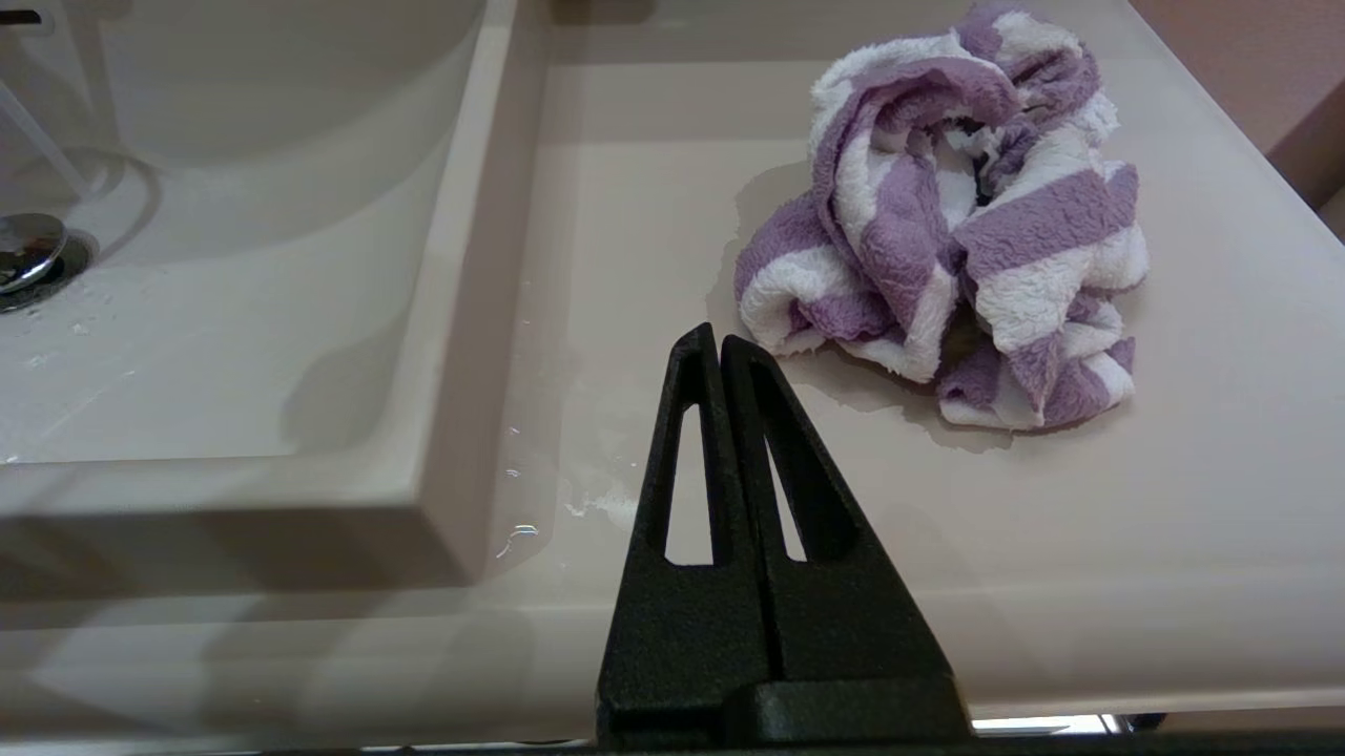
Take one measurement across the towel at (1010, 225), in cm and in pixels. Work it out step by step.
True size ≈ 13.6 cm
Edge pixels: (809, 148), (1145, 277)
Size in pixels = √((1145 - 809)² + (277 - 148)²) = 360 px
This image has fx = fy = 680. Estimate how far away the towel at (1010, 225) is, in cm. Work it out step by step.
Distance = focal length × true size / size in pixels = 680 × 13.6 / 360 = 25.7 cm
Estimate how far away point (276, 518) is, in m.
0.18
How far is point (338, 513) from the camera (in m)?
0.18
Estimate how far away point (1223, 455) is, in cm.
23.2
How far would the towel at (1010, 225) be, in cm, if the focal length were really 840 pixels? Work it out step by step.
Distance = focal length × true size / size in pixels = 840 × 13.6 / 360 = 31.7 cm
